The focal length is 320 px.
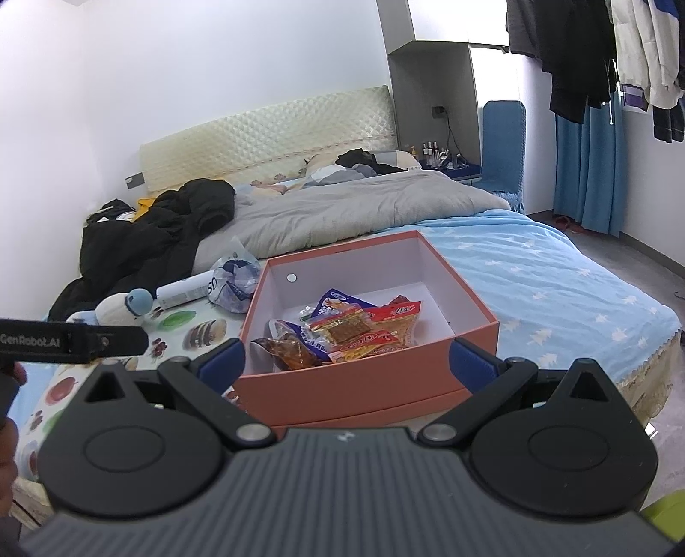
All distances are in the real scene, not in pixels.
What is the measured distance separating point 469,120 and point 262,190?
1360mm

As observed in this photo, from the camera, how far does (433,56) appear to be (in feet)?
5.85

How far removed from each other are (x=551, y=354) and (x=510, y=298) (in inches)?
6.40

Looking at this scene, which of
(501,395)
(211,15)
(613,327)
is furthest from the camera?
(211,15)

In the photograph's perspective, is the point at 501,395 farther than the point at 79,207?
No

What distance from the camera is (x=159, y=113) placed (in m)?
1.79

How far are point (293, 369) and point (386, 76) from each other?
84.98 inches

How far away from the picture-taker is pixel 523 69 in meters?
1.56

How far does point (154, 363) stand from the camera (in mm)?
534

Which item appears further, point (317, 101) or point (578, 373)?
point (317, 101)

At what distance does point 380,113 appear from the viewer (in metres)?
1.98

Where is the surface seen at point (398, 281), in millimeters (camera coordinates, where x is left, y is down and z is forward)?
(-106, 32, 644)

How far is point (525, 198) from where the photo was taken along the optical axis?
1996mm

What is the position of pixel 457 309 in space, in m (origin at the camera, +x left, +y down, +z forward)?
(-0.163, 0.065, 0.449)

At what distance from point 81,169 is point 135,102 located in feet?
2.07

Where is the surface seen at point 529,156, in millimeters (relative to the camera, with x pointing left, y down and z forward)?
(-1266, -760, 1851)

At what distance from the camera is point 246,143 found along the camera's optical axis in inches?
75.40

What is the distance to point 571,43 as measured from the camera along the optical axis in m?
0.76

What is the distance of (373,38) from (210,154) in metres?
1.39

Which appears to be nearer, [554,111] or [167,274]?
[167,274]

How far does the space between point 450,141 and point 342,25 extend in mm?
1136

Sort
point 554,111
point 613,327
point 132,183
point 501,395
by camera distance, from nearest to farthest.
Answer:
point 501,395
point 613,327
point 554,111
point 132,183

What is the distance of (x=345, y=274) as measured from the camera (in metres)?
0.63
